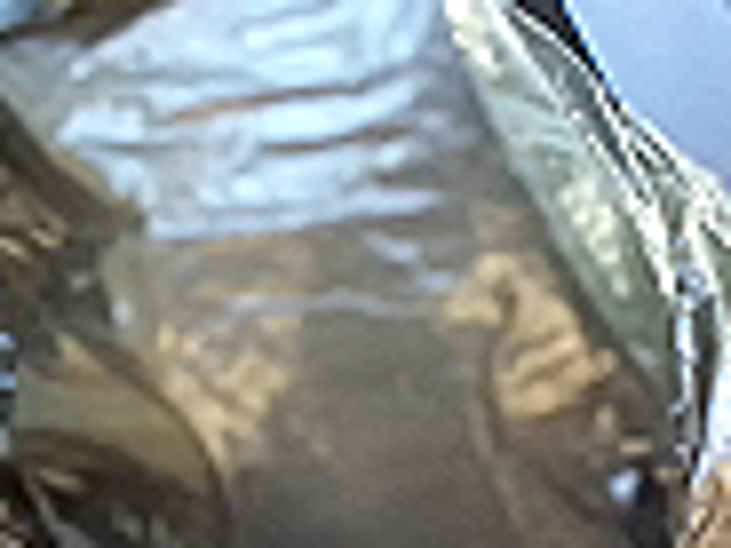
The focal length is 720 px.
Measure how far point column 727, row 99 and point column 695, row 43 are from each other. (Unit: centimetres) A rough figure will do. 5cm
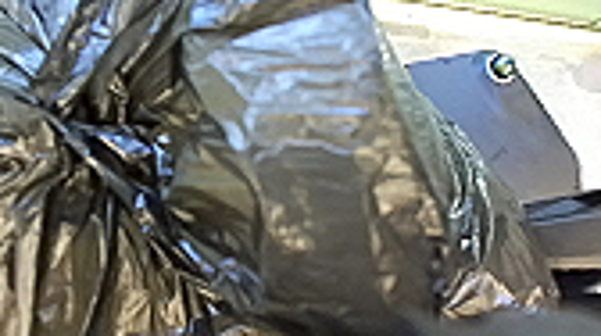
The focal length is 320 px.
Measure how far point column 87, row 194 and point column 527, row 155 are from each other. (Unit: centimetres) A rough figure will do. 61cm
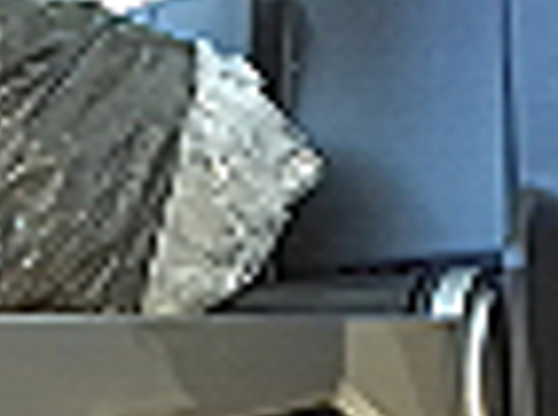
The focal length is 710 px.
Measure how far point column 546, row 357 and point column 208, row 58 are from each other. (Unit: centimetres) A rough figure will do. 24cm
